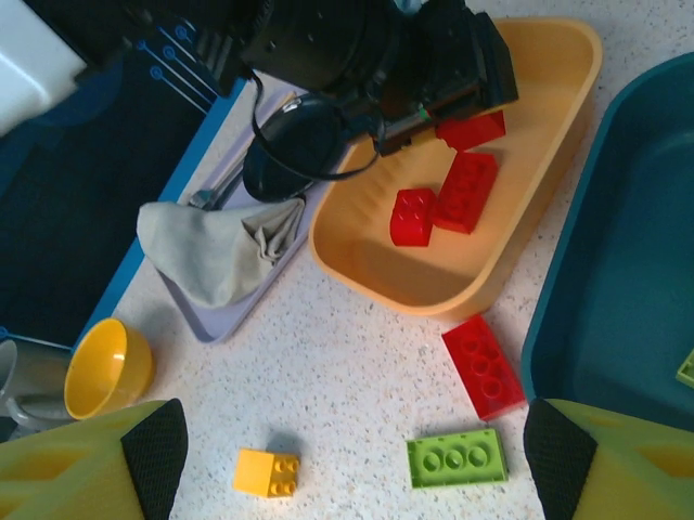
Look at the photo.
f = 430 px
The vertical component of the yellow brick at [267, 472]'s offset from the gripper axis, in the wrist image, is 0.220 m down.
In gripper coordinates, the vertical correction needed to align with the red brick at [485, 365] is 0.116 m down.
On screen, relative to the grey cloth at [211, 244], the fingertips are lower.
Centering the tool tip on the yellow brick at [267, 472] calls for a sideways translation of 0.066 m left.
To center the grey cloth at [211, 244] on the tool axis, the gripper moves 0.166 m left and 0.129 m down.
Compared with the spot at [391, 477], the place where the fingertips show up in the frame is higher.
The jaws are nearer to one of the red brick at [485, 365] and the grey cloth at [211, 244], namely the red brick.
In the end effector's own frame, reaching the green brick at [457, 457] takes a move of 0.071 m right, 0.169 m down and 0.128 m forward.
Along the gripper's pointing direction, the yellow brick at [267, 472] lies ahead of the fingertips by 0.155 m.
